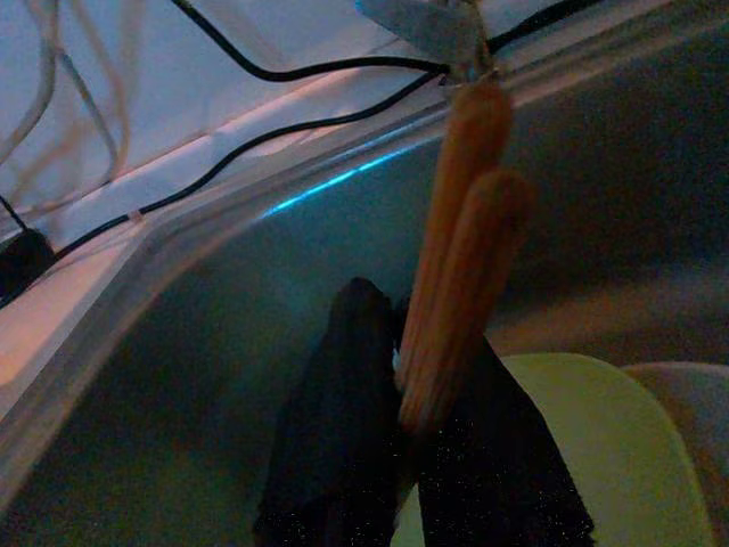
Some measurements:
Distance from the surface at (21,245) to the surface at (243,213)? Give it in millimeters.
244 mm
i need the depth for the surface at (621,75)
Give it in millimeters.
240 mm
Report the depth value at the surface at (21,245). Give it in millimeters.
401 mm
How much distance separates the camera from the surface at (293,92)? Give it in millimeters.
339 mm
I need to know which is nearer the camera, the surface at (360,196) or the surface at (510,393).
The surface at (510,393)
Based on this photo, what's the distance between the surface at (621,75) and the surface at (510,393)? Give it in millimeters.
240 mm
